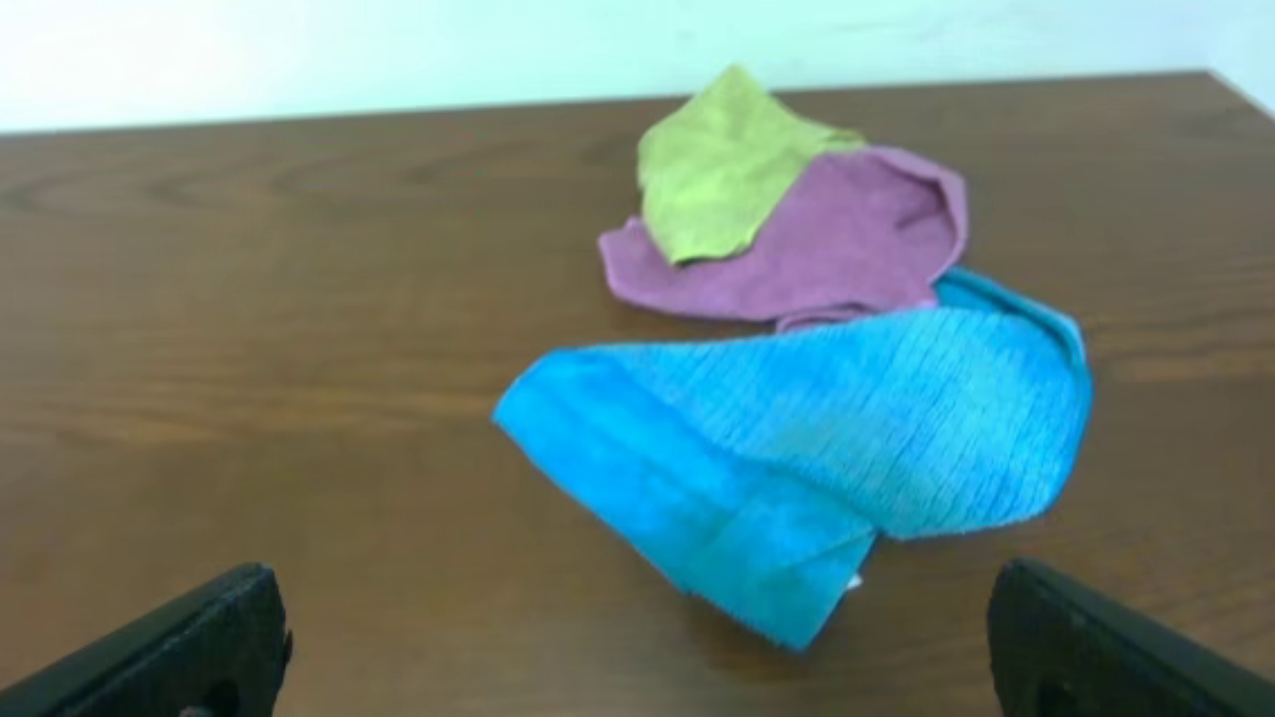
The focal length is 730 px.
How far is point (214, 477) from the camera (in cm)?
36.5
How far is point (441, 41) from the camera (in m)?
0.605
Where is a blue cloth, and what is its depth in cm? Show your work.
Position in the image: (754, 448)
Edges: (598, 516), (1085, 417)
Size in pixels = √((1085 − 598)² + (516 − 417)²) = 497 px
Actual size ≈ 24.2 cm
Distance = focal length × actual size ÷ size in pixels = 730 × 24.2 ÷ 497 = 35.5 cm
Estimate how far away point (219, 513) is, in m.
0.350
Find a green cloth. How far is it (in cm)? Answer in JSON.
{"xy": [725, 153], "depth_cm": 48.8}
